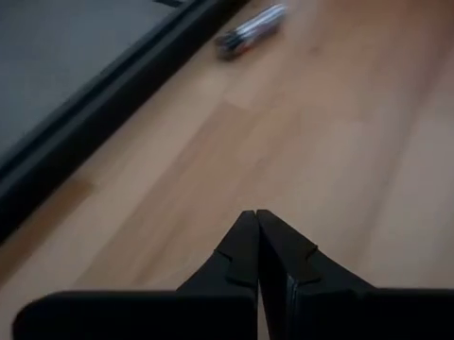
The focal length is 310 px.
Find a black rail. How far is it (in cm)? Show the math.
Pixel: (61, 150)
Edges: (43, 120), (83, 160)
Apparent size = sqrt((83 - 43)^2 + (160 - 120)^2) = 57 px
Real size: about 2.6 cm
Distance from the camera = focal length * real size / apparent size = 310 * 2.6 / 57 = 14.1 cm
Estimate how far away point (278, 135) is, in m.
0.152
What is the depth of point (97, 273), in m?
0.123
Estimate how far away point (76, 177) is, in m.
0.149
